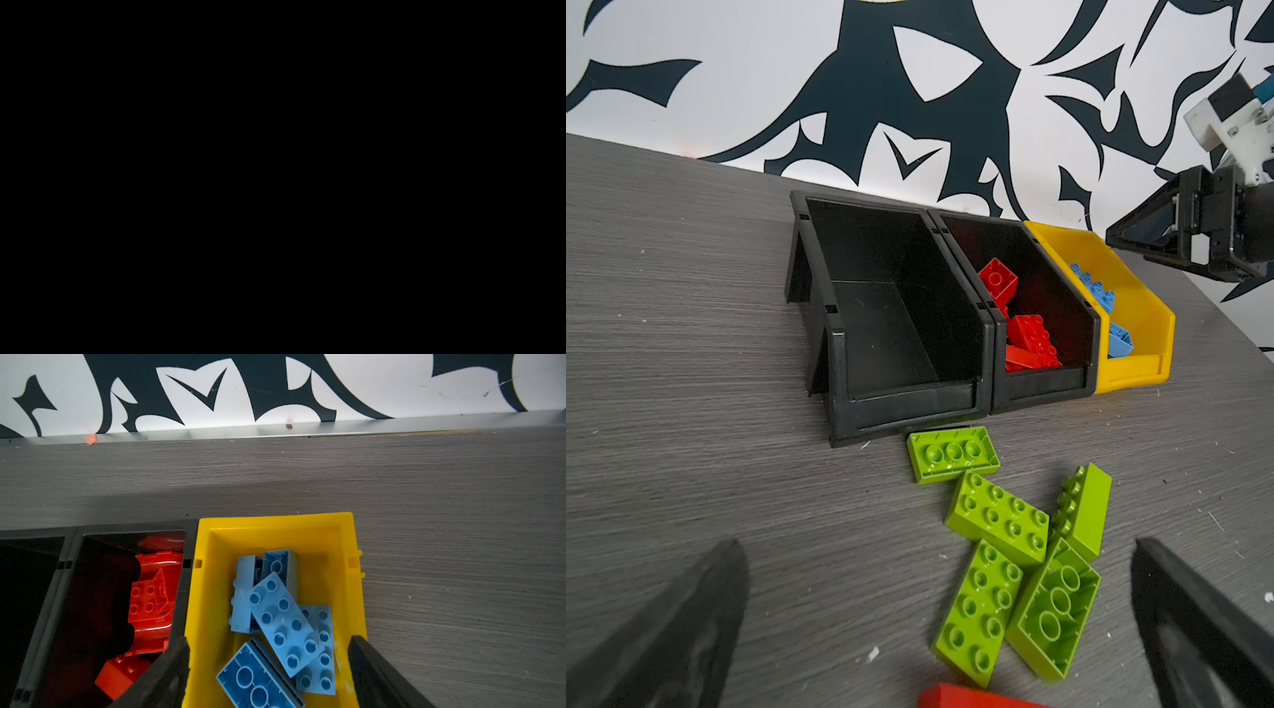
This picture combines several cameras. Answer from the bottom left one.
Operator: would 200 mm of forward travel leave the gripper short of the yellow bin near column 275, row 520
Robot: No.
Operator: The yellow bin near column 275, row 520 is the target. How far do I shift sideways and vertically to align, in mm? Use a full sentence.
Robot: To point right at the yellow bin near column 275, row 520, I need to shift 5 mm to the right and 27 mm up.
